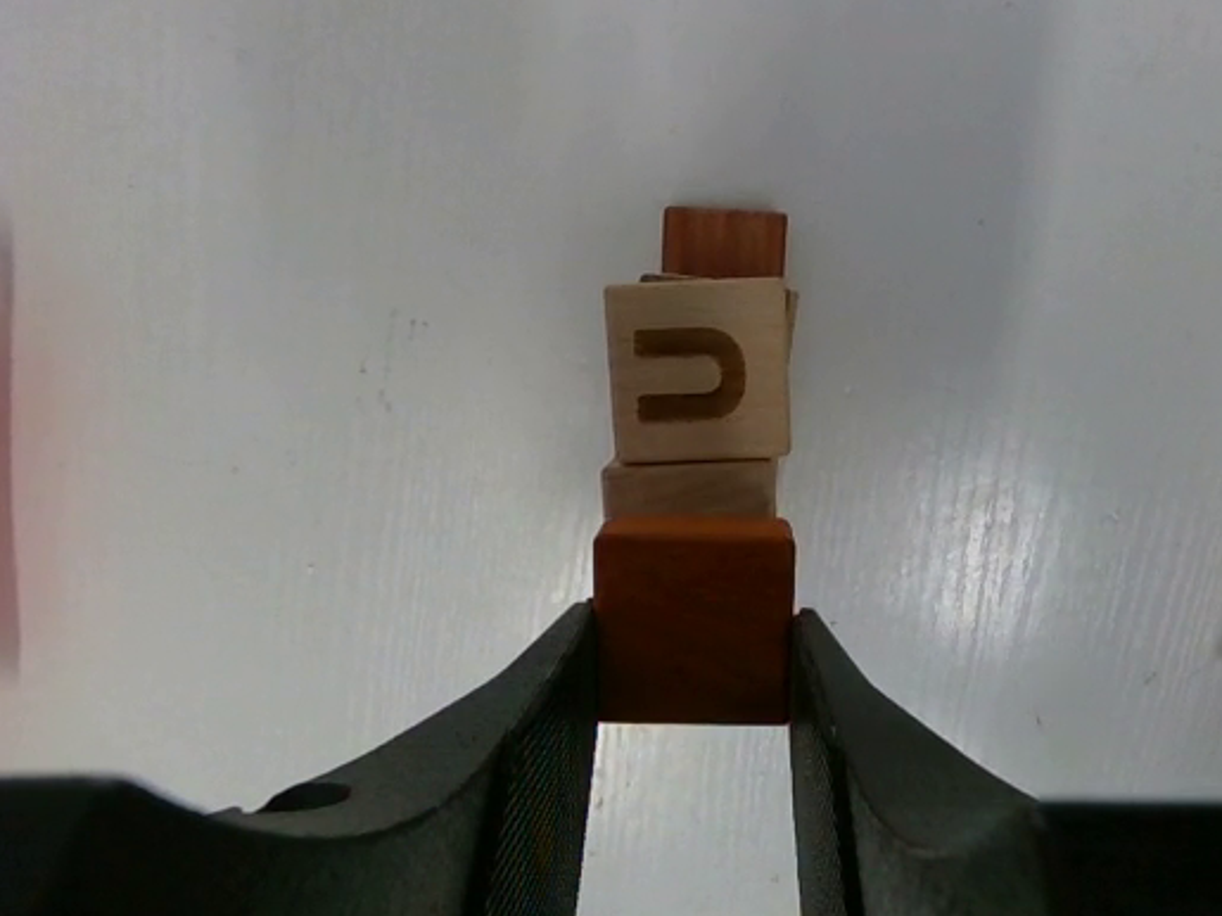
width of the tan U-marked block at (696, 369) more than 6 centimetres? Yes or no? no
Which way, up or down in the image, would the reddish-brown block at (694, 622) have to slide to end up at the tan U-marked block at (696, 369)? up
